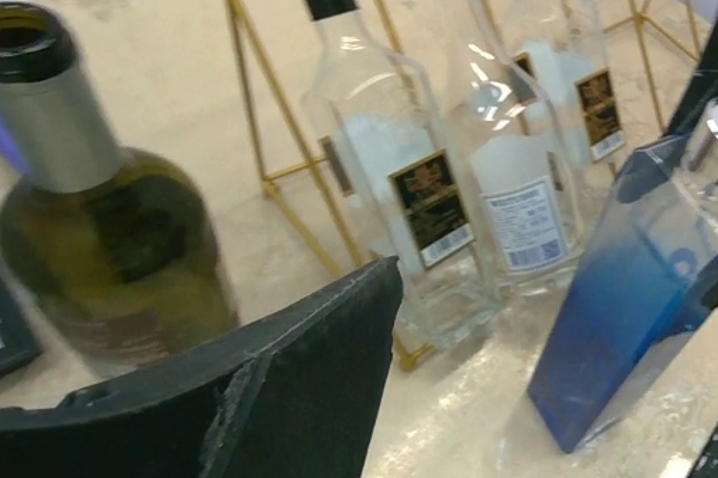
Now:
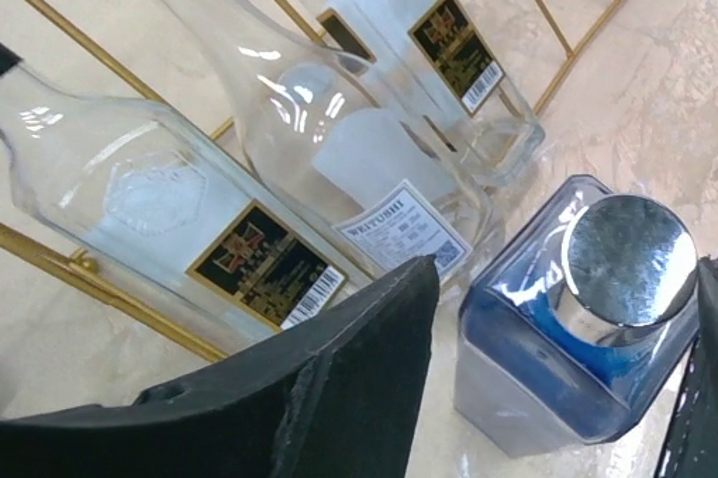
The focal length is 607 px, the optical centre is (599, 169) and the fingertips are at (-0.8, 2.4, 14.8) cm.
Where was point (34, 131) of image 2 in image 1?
[344, 49]
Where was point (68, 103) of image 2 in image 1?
[370, 43]
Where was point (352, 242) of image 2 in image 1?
[489, 213]
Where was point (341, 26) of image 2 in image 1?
[529, 66]
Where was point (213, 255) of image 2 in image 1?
[406, 173]
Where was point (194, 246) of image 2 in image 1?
[400, 162]
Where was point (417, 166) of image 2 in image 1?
[553, 175]
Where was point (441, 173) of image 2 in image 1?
[560, 198]
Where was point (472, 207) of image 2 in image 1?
[574, 231]
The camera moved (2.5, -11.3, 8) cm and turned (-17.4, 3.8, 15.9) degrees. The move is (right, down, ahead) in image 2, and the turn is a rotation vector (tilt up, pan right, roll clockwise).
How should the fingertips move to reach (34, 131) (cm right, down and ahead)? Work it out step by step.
In image 1: (344, 49)
Lens distortion: small
Corrected for the turn = (344, 49) rotated by (17.4, -3.8, -15.9) degrees = (214, -71)
Disparity in y = -71 - 131 = -202 px
Pixels from centre = -71 - 169 = -240 px
Depth = (focal length × move down - pixels from centre × move ahead) / disparity = (607 × (-11.3) - (-240) × 8) / (-202) = (-6859.1 - (-1920)) / (-202) = -4939.1 / (-202) = 24.5 cm
Right of the camera ≈ -23.1 cm
Down from the camera ≈ -1.6 cm
Offset = (right, down, depth) - fingertips = (-23.1, -1.6, 24.5) - (-0.8, 2.4, 14.8) = (-22.3, -4.0, 9.7) cm
Would the fingertips close on that exact spot? no
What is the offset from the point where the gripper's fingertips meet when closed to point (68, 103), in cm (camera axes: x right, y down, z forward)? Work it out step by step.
In image 1: (370, 43)
Lens distortion: small
Corrected for the turn = (370, 43) rotated by (17.4, -3.8, -15.9) degrees = (239, -87)
Disparity in y = -87 - 103 = -190 px
Pixels from centre = -87 - 169 = -256 px
Depth = (focal length × move down - pixels from centre × move ahead) / disparity = (607 × (-11.3) - (-256) × 8) / (-190) = (-6859.1 - (-2048)) / (-190) = -4811.1 / (-190) = 25.3 cm
Right of the camera ≈ -22.5 cm
Down from the camera ≈ -2.8 cm
Offset = (right, down, depth) - fingertips = (-22.5, -2.8, 25.3) - (-0.8, 2.4, 14.8) = (-21.7, -5.2, 10.5) cm
Would the fingertips close on that exact spot? no
